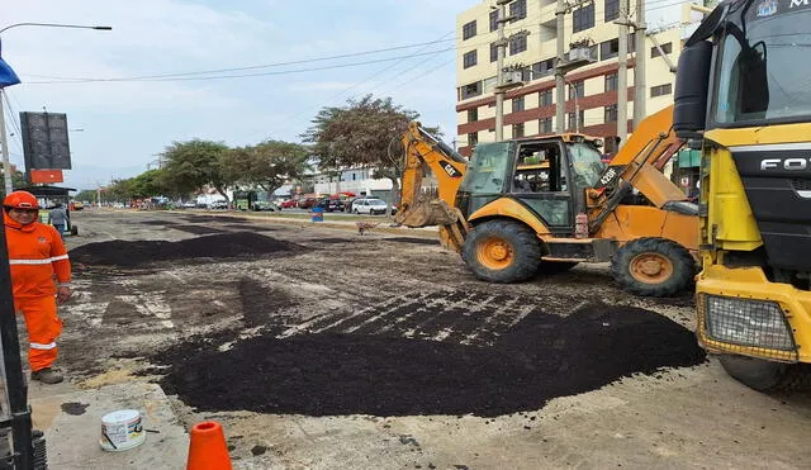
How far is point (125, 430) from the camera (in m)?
3.39
